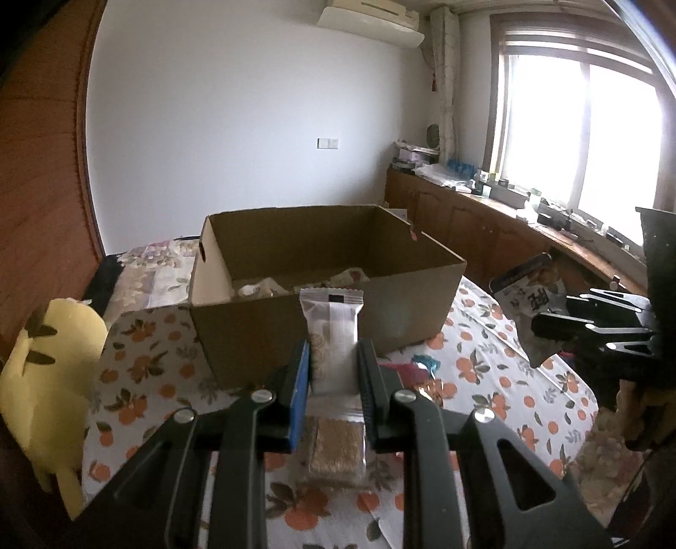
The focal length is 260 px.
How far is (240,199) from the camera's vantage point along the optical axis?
72.98 inches

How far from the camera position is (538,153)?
1288 millimetres

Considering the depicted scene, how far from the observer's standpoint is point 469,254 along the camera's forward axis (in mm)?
1547

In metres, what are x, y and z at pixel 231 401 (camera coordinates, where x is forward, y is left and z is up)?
(0.244, 0.113, -0.132)

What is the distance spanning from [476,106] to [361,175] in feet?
3.958

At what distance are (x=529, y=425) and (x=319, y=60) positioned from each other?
2.263 meters

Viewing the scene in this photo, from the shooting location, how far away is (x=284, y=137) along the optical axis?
5.662 feet

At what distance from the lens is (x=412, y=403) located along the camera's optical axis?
0.073 meters

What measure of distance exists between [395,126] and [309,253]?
2.104 m

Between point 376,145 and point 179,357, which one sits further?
point 376,145

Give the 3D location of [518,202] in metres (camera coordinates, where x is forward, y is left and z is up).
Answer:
(1.421, -1.274, 0.540)

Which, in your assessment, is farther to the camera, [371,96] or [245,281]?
[371,96]

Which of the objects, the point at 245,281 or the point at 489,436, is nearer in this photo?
the point at 489,436

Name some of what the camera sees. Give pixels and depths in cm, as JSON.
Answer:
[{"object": "white bar packet", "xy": [333, 338], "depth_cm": 12.0}]

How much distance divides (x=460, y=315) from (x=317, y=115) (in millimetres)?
1906

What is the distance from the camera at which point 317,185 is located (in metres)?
2.047

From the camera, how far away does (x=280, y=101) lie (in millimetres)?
1558

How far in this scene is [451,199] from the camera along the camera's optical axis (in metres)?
1.603
